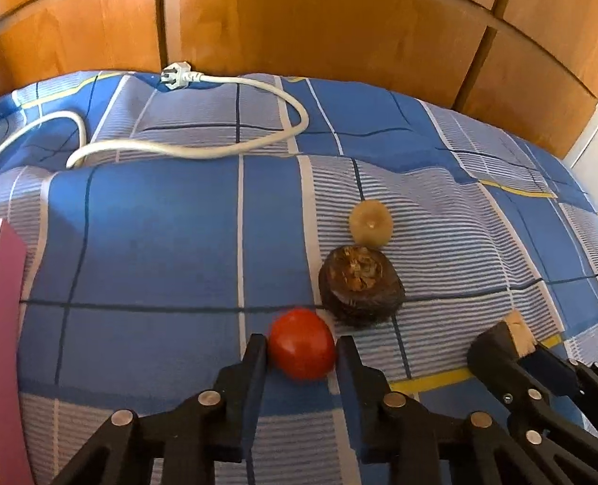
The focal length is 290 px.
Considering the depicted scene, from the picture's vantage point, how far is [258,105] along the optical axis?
0.234 meters

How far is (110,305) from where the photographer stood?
0.121 metres

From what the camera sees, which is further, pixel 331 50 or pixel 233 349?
pixel 331 50

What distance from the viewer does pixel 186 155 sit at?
160mm

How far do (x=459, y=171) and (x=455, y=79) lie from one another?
0.193 m

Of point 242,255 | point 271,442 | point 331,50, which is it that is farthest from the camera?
point 331,50

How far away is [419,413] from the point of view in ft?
0.221

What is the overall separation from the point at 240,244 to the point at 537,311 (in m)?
0.205

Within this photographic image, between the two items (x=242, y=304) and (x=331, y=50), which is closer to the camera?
(x=242, y=304)

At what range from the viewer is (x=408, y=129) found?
24.8cm

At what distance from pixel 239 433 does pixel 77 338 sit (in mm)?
103

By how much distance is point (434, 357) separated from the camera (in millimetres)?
129

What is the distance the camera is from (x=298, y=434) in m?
0.101

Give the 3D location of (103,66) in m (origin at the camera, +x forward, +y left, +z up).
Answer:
(0.232, 0.223, 0.210)

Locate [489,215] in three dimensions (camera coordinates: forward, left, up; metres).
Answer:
(0.200, -0.154, 0.026)

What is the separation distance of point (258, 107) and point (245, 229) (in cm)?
13.4

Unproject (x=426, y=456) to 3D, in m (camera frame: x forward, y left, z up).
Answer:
(0.050, -0.030, -0.050)

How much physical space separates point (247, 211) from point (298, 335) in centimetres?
7.9

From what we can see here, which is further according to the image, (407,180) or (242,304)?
(407,180)

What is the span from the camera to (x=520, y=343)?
110 millimetres

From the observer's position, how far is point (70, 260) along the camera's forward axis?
129mm

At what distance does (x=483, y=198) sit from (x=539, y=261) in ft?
0.248

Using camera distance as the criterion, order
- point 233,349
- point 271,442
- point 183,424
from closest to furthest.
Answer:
1. point 183,424
2. point 271,442
3. point 233,349
